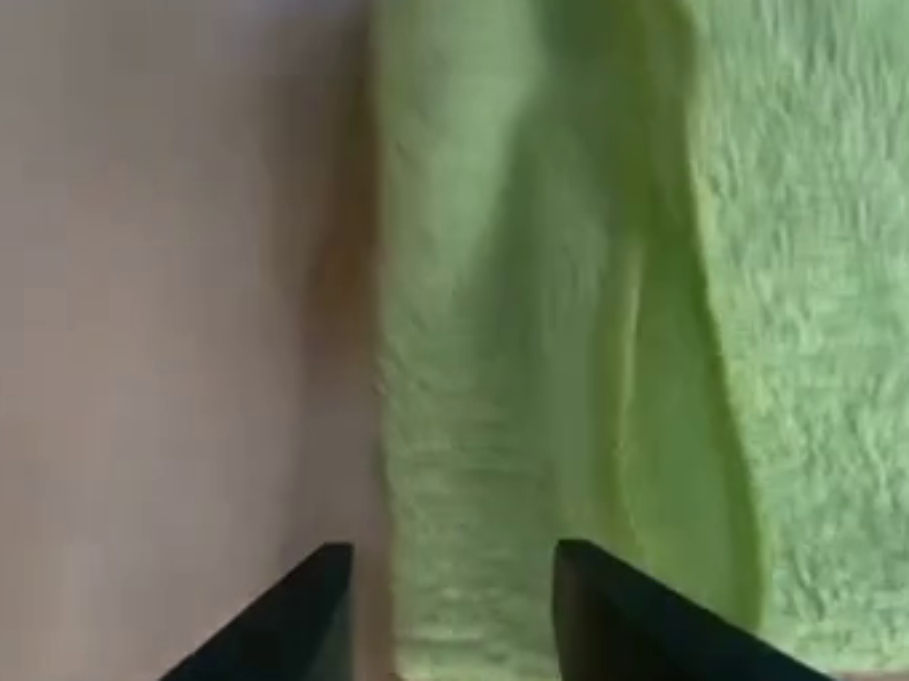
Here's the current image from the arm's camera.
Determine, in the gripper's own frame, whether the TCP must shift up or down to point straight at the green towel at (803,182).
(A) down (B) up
B
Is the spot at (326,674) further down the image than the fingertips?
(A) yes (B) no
A
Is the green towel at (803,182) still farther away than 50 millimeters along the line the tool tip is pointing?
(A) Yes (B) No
A
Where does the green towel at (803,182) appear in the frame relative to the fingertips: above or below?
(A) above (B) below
A
